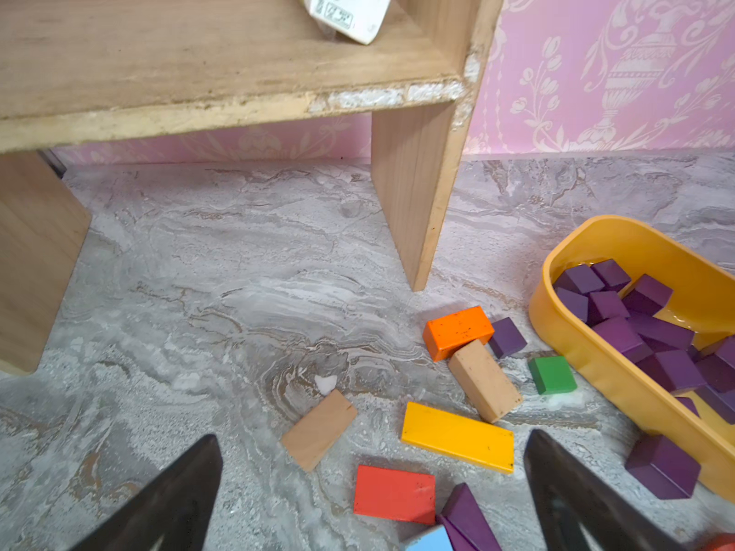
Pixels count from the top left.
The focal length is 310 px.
the yellow-orange storage bin near x=725, y=311 L-R distance from jaws: 34.4 centimeters right
end effector tip to the purple bar near x=614, y=329 distance: 29.7 centimeters
the cube near x=660, y=463 separation from fingertips: 27.5 centimeters
